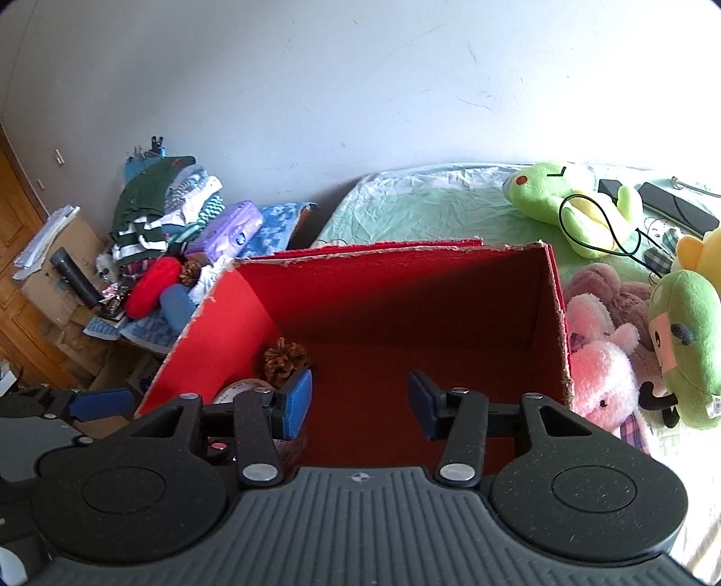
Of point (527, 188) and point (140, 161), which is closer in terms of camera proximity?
point (527, 188)

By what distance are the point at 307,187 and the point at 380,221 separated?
323 millimetres

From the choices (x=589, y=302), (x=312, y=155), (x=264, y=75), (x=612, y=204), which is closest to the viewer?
(x=589, y=302)

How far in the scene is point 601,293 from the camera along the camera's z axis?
10.65 inches

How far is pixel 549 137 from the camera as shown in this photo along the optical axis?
0.513m

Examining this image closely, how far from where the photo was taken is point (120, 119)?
803 millimetres

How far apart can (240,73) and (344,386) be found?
27.70 inches

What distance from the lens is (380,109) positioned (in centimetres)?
60.0

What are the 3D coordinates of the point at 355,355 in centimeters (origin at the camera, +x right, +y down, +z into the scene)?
(-0.6, 7.1, 37.3)

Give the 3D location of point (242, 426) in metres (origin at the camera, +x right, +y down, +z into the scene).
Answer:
(-0.028, 0.032, 0.073)

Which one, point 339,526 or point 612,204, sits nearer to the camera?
point 339,526

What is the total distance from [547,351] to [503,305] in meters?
0.073

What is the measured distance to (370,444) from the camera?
0.959 ft

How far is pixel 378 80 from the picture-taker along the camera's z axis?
556 millimetres

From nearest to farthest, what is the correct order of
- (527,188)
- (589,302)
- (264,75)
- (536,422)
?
1. (536,422)
2. (589,302)
3. (527,188)
4. (264,75)

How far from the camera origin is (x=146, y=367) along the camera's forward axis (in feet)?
3.917

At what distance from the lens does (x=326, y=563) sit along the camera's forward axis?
3.5 centimetres

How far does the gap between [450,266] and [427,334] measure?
9.5 centimetres

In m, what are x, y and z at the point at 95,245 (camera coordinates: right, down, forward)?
(-0.997, -0.175, 0.966)

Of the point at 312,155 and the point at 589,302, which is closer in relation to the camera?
the point at 589,302

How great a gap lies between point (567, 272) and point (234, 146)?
797 millimetres

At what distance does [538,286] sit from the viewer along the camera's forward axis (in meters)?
0.249

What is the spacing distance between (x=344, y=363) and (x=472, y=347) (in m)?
0.140
